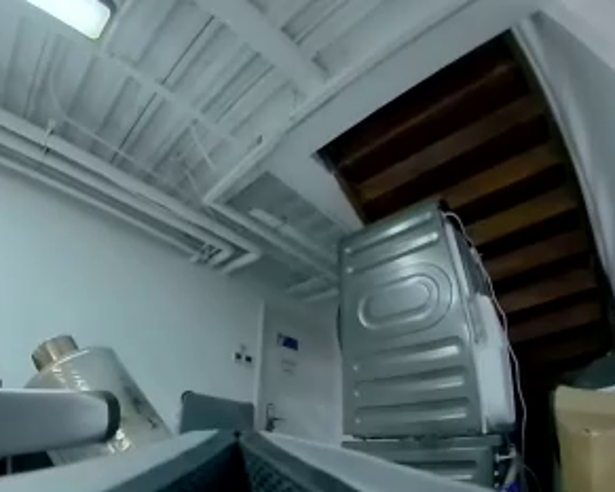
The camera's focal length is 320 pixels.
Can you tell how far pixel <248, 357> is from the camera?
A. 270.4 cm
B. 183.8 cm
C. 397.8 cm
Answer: A. 270.4 cm
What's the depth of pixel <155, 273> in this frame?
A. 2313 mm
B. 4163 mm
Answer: A. 2313 mm
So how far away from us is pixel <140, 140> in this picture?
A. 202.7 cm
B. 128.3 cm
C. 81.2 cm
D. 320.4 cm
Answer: A. 202.7 cm
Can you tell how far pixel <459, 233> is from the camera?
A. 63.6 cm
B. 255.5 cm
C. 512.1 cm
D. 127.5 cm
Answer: D. 127.5 cm
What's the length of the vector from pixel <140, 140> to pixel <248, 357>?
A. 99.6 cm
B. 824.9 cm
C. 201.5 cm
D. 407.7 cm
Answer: C. 201.5 cm
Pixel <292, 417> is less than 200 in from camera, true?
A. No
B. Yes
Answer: B. Yes
